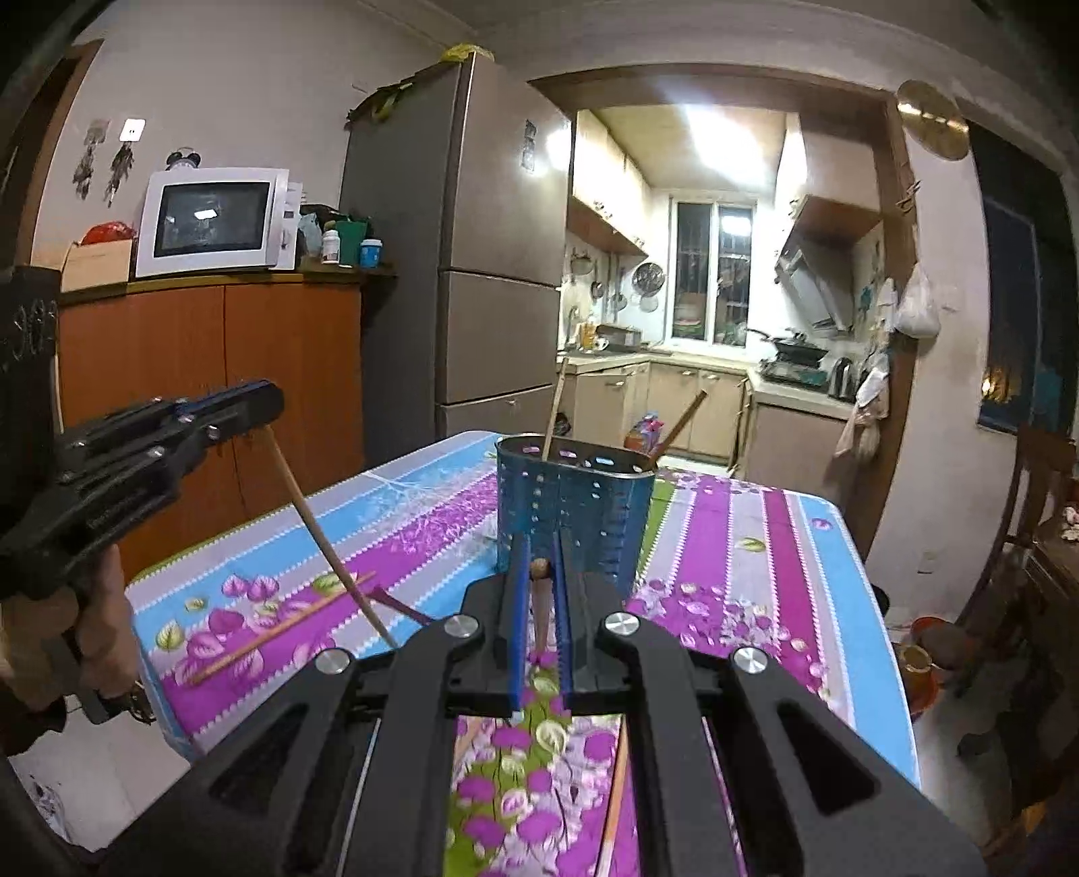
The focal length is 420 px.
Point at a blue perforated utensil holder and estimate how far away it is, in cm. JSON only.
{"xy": [593, 491], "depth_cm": 34.1}
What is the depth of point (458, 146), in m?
0.854
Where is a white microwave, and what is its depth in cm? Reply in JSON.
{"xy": [237, 233], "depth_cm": 62.5}
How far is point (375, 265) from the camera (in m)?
0.975
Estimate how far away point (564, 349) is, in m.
2.745
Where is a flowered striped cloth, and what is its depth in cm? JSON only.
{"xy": [740, 561], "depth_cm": 45.1}
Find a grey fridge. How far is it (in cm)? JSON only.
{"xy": [458, 181], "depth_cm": 88.1}
